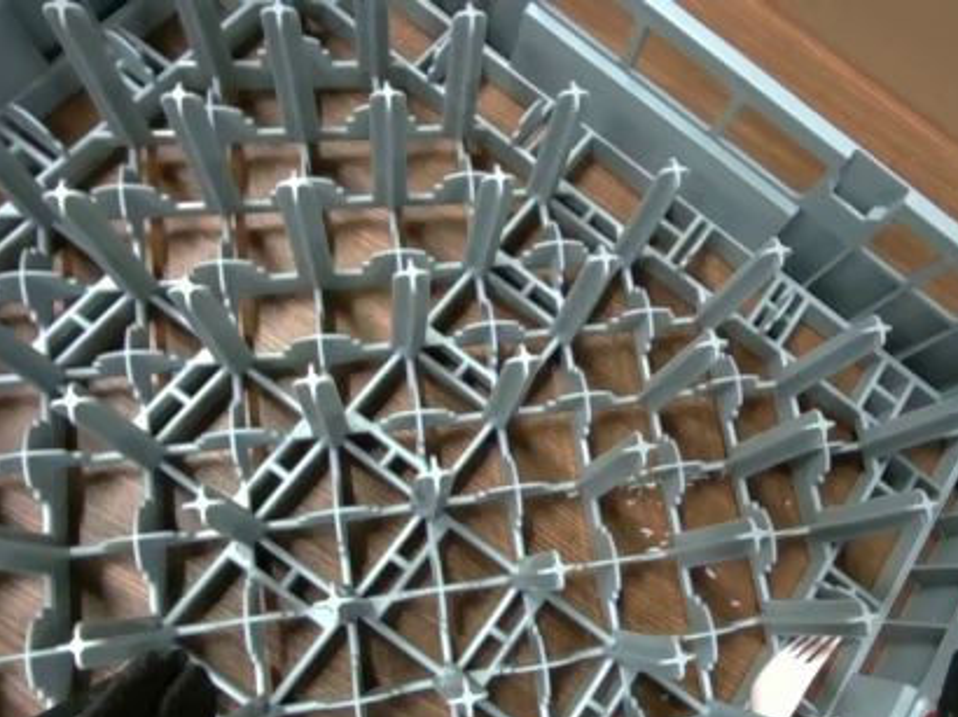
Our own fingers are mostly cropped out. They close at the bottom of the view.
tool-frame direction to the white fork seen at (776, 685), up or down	down
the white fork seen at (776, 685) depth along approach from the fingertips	17.5 cm
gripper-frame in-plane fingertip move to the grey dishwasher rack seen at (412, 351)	left 7.2 cm, down 4.7 cm
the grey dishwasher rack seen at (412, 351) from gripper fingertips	25.8 cm
